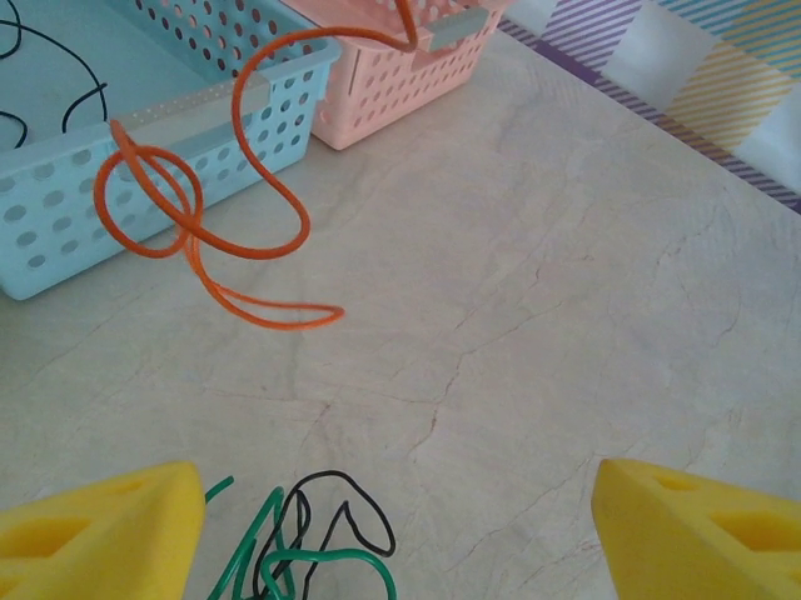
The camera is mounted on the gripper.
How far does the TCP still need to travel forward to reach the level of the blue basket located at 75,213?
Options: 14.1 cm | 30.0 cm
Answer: 14.1 cm
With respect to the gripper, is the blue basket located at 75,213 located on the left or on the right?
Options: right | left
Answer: left
